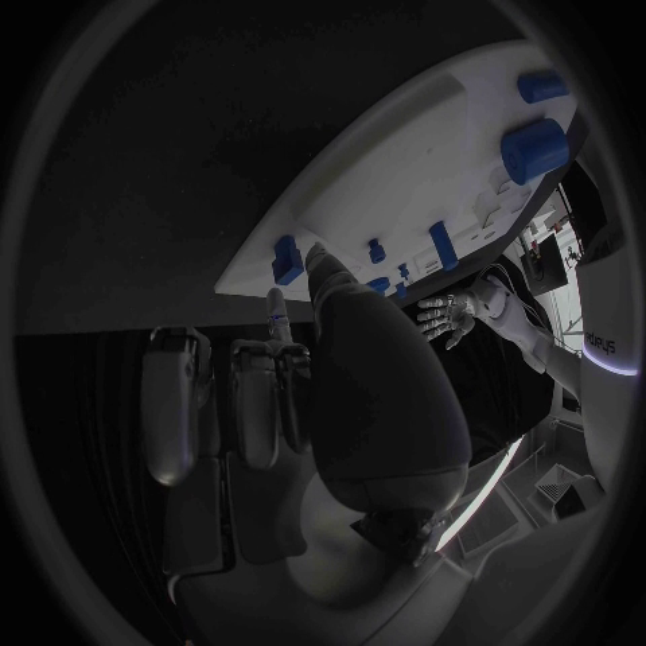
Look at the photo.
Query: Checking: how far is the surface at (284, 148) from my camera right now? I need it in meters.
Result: 0.077m
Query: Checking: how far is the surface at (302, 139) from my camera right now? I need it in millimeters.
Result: 75mm
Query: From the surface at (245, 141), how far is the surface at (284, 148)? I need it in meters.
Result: 0.021m
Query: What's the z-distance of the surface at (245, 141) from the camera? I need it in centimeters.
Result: 6.7cm
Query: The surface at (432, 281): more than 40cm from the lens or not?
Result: yes
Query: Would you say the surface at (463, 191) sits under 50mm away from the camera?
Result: no
